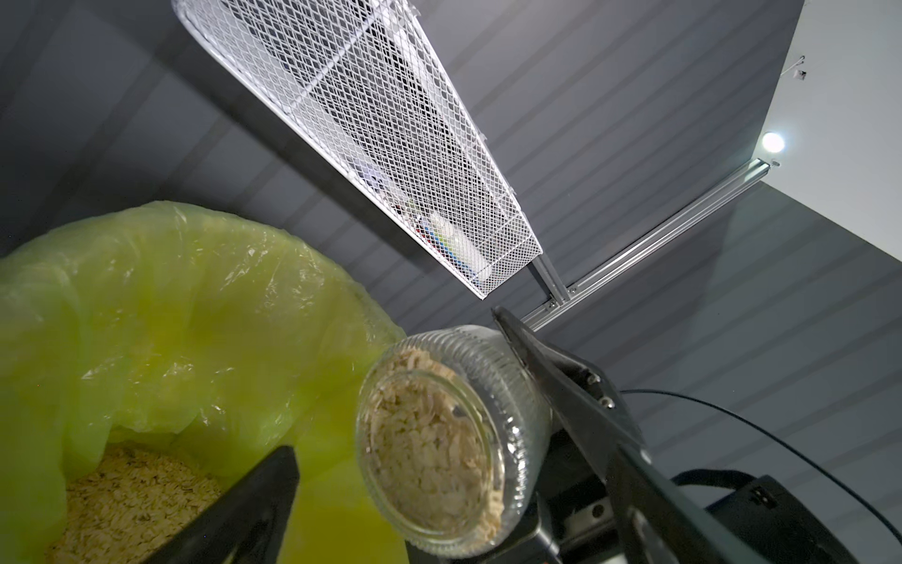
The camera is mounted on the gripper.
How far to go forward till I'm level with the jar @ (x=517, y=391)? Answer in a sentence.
That'd be 2.4 cm.
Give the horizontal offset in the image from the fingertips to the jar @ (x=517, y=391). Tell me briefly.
Roughly 2.5 cm right for the jar @ (x=517, y=391).
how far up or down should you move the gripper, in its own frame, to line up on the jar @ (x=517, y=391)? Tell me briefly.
A correction of 0.2 cm up.
